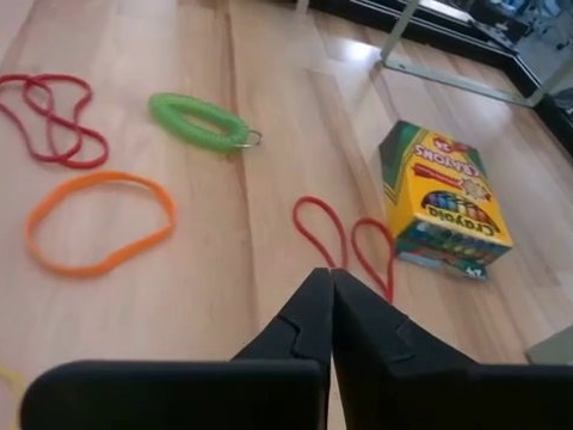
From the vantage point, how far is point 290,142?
0.269 m

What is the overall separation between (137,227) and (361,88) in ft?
0.813

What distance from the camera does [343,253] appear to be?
220mm

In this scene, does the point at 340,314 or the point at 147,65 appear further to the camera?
the point at 147,65

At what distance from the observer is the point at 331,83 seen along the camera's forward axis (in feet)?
1.115

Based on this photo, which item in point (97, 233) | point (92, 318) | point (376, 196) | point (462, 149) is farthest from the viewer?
point (462, 149)

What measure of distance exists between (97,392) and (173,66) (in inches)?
11.02

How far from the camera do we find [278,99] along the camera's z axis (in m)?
0.297

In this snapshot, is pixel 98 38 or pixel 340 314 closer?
pixel 340 314

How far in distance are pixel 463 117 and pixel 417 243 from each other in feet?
0.727

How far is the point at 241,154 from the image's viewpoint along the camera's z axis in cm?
24.5

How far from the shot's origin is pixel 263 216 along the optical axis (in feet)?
0.719

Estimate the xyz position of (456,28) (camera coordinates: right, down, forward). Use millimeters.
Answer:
(233, -256, 521)

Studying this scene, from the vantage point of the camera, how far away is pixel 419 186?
0.242m

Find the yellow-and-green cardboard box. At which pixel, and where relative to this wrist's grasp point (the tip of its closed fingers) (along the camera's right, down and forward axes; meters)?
(443, 197), offset (0.086, -0.030, 0.135)

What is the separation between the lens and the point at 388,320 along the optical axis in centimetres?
7.2

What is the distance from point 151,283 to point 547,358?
21.3cm

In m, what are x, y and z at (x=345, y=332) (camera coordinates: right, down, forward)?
(0.012, 0.024, 0.080)
